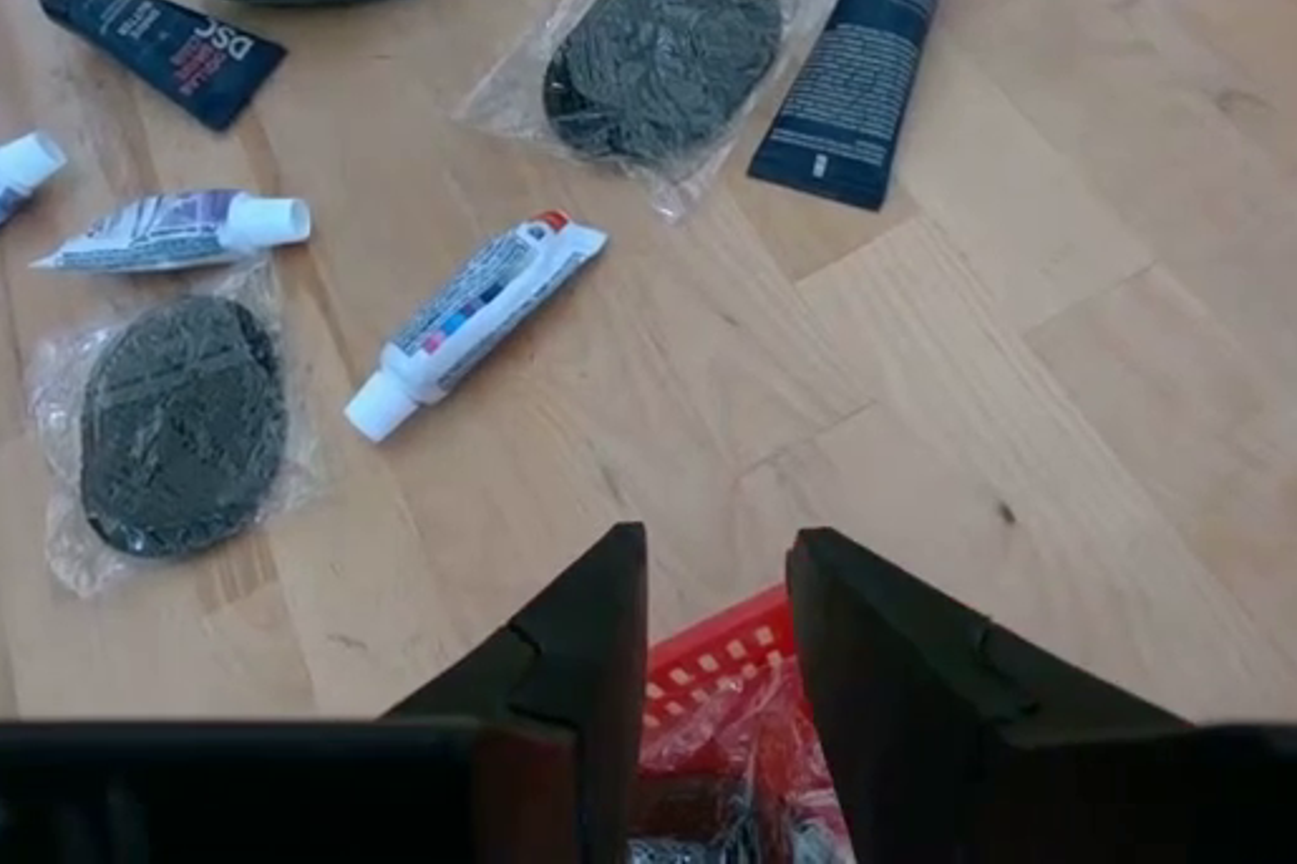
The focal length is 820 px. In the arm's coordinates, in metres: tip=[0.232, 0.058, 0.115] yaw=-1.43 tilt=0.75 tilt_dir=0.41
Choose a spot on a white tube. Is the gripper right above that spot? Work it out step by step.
White tube: at (512, 275)
Where the gripper would land: (765, 620)
Gap right in the picture ~ -0.079 m
Gap up in the picture ~ 0.113 m
Picture right, in the arm's axes = (cos(yaw), sin(yaw)) = (cos(-1.43), sin(-1.43)) = (0.140, -0.990)
Picture up, in the arm's axes = (-sin(yaw), cos(yaw)) = (0.990, 0.140)
Move = gap right * picture right + gap up * picture up = -0.079 * (0.140, -0.990) + 0.113 * (0.990, 0.140) = (0.101, 0.094) m
New position = tip + move = (0.232, 0.058) + (0.101, 0.094) = (0.333, 0.152) m
Length of the move = sqrt(0.101**2 + 0.094**2) = 0.138 m
Lined up (within 0.02 m)? 0.138 >= 0.02, so no
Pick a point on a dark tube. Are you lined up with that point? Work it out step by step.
Dark tube: at (824, 154)
Where the gripper would land: (765, 620)
Gap right in the picture ~ 0.022 m
Gap up in the picture ~ 0.152 m
Picture right, in the arm's axes = (cos(yaw), sin(yaw)) = (cos(-1.43), sin(-1.43)) = (0.140, -0.990)
Picture up, in the arm's axes = (-sin(yaw), cos(yaw)) = (0.990, 0.140)
Move = gap right * picture right + gap up * picture up = 0.022 * (0.140, -0.990) + 0.152 * (0.990, 0.140) = (0.154, 0.000) m
New position = tip + move = (0.232, 0.058) + (0.154, 0.000) = (0.386, 0.058) m
Length of the move = sqrt(0.154**2 + 0.000**2) = 0.154 m
Lined up (within 0.02 m)? 0.154 >= 0.02, so no
